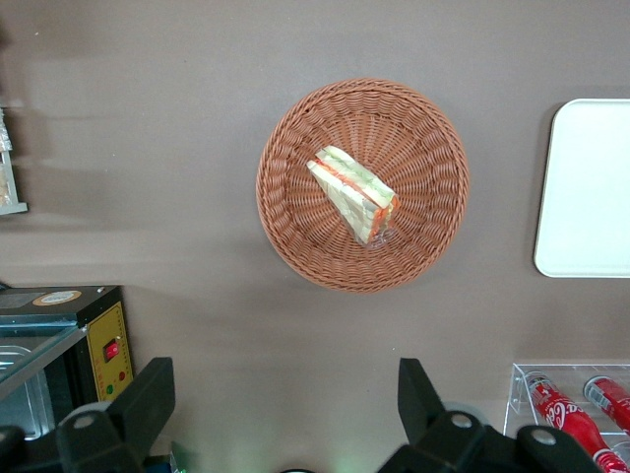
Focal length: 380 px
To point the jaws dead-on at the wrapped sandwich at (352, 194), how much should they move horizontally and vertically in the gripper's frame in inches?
right by 2.3 inches, then up by 2.3 inches
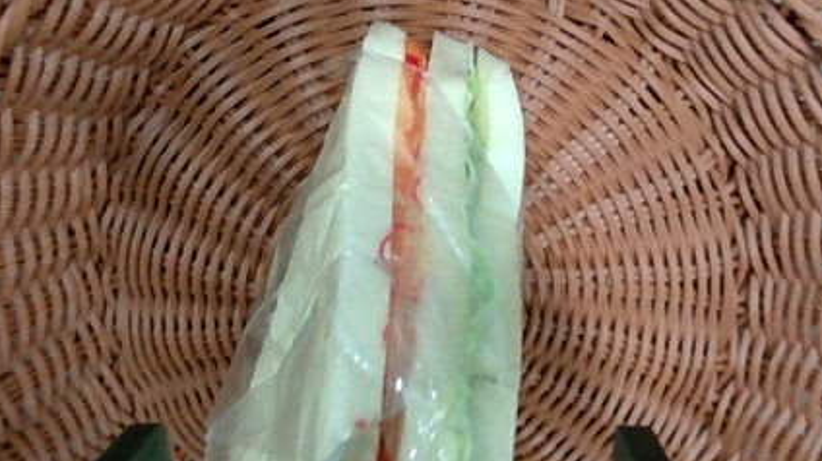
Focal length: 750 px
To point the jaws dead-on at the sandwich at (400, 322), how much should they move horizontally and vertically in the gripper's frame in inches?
right by 0.0 inches, then up by 1.0 inches
